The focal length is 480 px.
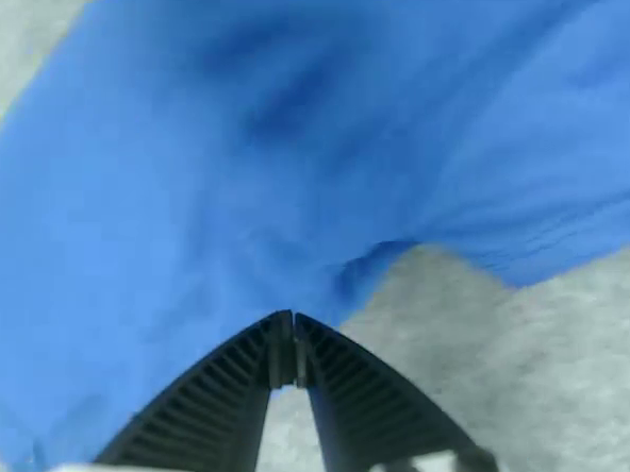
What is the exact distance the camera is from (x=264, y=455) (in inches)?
8.85

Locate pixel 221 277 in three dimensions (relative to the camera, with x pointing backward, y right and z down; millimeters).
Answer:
(-200, -39, 17)

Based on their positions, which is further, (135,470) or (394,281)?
(394,281)

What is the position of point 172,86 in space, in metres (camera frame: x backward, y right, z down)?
(-0.179, -0.052, -0.055)

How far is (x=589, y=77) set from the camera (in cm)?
17.2

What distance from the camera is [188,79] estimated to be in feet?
0.582

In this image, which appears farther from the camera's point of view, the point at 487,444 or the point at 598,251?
the point at 487,444

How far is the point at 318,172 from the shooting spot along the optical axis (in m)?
0.185

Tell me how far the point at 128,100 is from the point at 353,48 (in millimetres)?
85

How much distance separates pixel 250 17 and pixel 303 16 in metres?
0.019

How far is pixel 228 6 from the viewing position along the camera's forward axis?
17.0 cm

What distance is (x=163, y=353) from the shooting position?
211 millimetres

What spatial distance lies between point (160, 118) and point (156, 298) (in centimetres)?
7.4

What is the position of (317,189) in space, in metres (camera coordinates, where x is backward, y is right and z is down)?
(-0.187, 0.001, -0.018)

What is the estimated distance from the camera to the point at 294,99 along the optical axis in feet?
0.585

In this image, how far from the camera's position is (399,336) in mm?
204

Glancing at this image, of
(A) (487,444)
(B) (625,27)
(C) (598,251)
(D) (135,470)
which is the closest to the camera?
(D) (135,470)

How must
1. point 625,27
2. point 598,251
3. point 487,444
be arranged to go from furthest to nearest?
point 487,444 → point 598,251 → point 625,27

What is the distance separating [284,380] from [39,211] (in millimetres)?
135

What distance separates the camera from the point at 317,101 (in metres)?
0.178

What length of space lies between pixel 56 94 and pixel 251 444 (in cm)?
15.1

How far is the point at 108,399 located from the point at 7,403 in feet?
0.157

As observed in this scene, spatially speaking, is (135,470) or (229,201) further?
(229,201)
